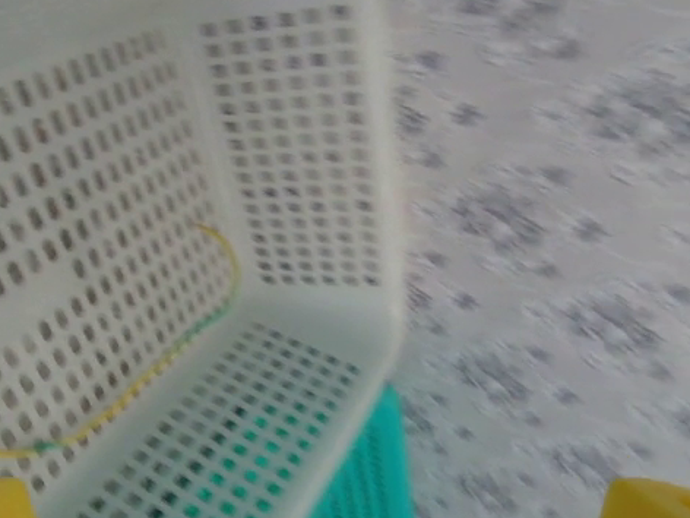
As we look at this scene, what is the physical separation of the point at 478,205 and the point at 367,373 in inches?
4.70

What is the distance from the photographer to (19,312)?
0.237m

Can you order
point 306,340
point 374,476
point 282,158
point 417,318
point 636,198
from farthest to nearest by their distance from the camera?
1. point 374,476
2. point 417,318
3. point 306,340
4. point 282,158
5. point 636,198

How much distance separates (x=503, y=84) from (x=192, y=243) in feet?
0.615

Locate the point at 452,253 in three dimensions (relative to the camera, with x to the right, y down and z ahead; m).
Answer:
(0.064, -0.003, 0.350)

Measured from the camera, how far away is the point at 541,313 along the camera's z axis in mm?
343

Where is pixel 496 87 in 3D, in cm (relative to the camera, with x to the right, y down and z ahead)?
(7.4, -8.4, 29.3)

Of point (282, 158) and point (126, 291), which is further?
point (282, 158)

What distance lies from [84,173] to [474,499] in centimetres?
37.1

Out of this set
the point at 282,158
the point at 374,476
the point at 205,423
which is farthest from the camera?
the point at 374,476

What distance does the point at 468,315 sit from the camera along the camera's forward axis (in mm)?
366

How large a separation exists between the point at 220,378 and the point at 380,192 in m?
0.144

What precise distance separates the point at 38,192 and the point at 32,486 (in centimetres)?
13.6

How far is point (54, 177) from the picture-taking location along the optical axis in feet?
0.807

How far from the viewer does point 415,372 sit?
1.345ft

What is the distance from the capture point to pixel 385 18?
0.970ft

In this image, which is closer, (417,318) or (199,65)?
(199,65)

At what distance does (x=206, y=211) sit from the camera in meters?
0.338

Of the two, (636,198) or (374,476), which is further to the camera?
(374,476)

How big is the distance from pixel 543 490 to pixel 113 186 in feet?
1.157

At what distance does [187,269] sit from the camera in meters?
0.330

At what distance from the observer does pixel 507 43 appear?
281 millimetres

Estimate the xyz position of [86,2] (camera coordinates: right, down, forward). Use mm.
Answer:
(-105, -104, 232)
